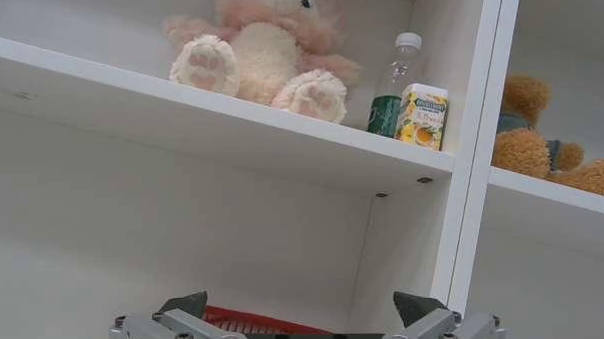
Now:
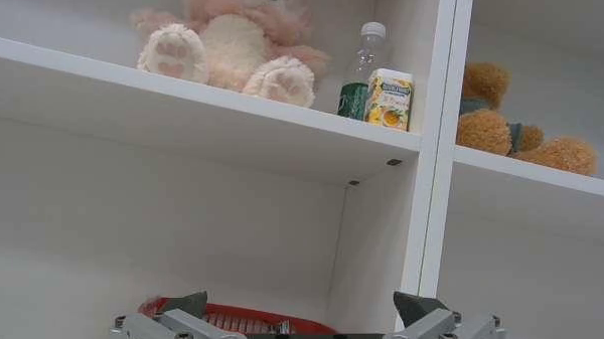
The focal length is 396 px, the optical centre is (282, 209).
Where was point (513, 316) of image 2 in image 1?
[541, 338]
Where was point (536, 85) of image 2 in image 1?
[577, 98]
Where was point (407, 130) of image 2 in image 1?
[440, 148]
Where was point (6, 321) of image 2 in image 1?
[34, 317]
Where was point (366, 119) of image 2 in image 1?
[398, 135]
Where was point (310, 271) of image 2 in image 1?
[332, 282]
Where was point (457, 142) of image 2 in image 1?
[492, 163]
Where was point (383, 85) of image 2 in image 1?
[417, 100]
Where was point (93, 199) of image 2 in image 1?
[120, 201]
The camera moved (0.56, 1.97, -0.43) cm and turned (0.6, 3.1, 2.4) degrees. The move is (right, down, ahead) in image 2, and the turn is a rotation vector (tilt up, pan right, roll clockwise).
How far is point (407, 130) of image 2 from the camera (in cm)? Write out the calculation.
Same point in image 1: (440, 148)
Lens distortion: small
Corrected for the turn = (440, 148) rotated by (-0.6, -3.1, -2.4) degrees = (413, 147)
Disparity in y = 147 - 130 = 17 px
Pixels from centre = 147 - 209 = -62 px
Depth = (focal length * move down - pixels from centre * move ahead) / disparity = (396 * 1.97 - (-62) * (-0.43)) / 17 = (780.12 - 26.66) / 17 = 753.46 / 17 = 44.3 cm
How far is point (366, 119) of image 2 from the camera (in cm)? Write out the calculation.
Same point in image 1: (398, 135)
Lens distortion: small
Corrected for the turn = (398, 135) rotated by (-0.6, -3.1, -2.4) degrees = (372, 136)
Disparity in y = 136 - 119 = 17 px
Pixels from centre = 136 - 209 = -73 px
Depth = (focal length * move down - pixels from centre * move ahead) / disparity = (396 * 1.97 - (-73) * (-0.43)) / 17 = (780.12 - 31.39) / 17 = 748.73 / 17 = 44.0 cm
